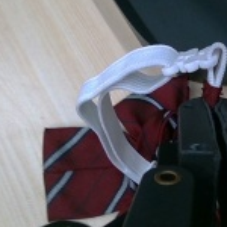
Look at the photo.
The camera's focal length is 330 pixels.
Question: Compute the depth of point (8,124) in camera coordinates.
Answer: roughly 26.2 cm

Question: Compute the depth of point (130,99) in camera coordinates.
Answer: roughly 23.4 cm

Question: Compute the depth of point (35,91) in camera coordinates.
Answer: roughly 26.3 cm

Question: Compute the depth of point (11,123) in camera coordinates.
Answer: roughly 26.2 cm

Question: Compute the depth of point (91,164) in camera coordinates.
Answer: roughly 23.4 cm

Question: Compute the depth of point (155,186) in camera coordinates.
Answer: roughly 6.6 cm

